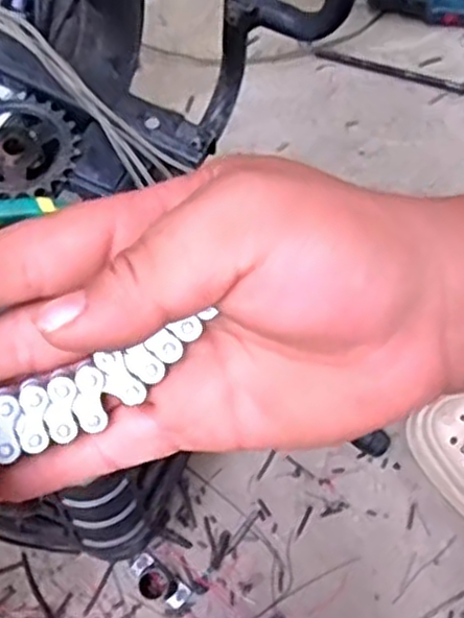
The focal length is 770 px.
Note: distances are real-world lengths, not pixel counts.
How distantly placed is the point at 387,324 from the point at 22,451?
0.112 metres

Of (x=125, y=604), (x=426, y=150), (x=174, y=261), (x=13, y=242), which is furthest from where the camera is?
(x=426, y=150)

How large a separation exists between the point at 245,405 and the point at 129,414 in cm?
3.5

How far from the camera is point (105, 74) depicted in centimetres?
61.5

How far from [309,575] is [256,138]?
1.743 feet

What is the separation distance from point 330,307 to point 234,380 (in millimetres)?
46

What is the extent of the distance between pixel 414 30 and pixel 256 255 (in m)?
0.946

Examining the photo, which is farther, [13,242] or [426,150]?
[426,150]

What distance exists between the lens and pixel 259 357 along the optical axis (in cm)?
22.5

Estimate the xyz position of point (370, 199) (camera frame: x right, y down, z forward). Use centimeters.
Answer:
(3.7, -2.9, 20.6)

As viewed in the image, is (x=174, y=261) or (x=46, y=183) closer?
(x=174, y=261)

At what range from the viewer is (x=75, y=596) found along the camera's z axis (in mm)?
749

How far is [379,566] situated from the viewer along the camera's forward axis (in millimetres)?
761

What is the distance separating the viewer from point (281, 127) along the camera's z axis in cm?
98.0

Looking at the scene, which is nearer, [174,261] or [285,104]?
[174,261]

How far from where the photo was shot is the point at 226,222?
0.192 metres

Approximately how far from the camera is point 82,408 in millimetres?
227

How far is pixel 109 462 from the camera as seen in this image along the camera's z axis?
9.24 inches

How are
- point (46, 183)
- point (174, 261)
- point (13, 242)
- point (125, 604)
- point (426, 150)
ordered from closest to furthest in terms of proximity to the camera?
point (174, 261), point (13, 242), point (46, 183), point (125, 604), point (426, 150)

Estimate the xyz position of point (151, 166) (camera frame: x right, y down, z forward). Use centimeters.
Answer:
(-5.9, -10.4, 57.2)

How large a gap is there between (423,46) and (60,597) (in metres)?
0.808

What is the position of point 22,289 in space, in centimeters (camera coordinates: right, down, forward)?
(-5.9, -0.5, 22.2)

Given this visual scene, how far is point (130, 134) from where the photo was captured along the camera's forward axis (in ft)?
1.887
